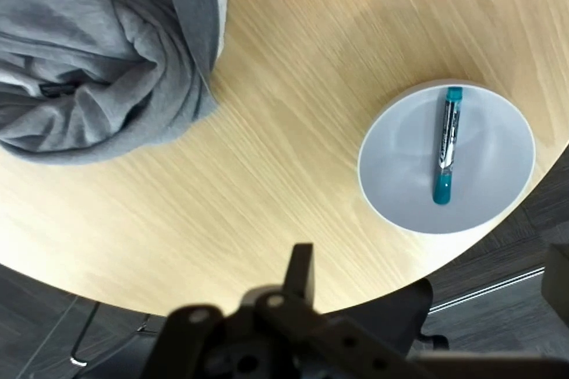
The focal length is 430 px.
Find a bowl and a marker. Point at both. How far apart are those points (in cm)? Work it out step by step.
Bowl: pixel (495, 146), depth ≈ 45.3 cm
Marker: pixel (444, 175), depth ≈ 46.8 cm
Difference in the image plane ≈ 6.0 cm
Depth difference = 46.8 - 45.3 = 1.5 cm
Distance = √(difference in the image plane² + depth difference²) = √(6.0² + 1.5²) = 6.2 cm
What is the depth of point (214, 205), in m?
0.534
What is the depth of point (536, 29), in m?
0.398
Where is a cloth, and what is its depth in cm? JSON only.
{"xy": [91, 67], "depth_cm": 37.2}
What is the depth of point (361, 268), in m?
0.594
